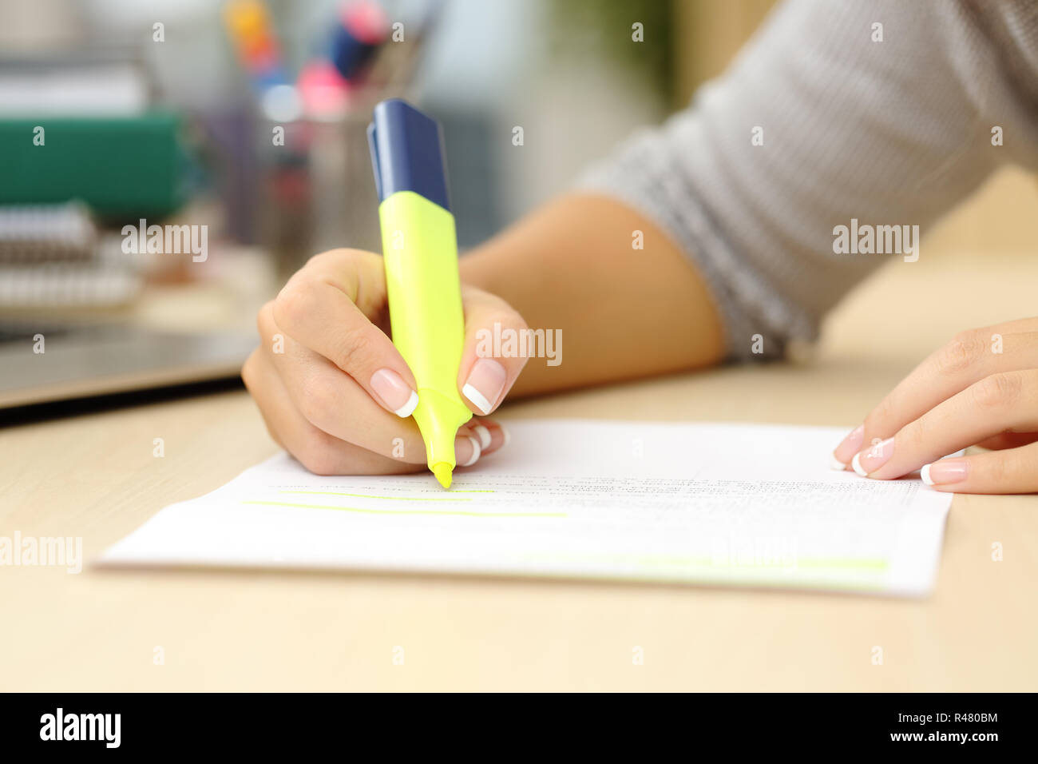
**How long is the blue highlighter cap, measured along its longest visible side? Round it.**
0.04 m.

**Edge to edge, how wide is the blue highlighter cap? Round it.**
0.03 m.

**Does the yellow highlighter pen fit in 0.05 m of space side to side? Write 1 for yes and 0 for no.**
1

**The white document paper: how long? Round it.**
0.25 m.

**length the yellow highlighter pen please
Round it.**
0.13 m.

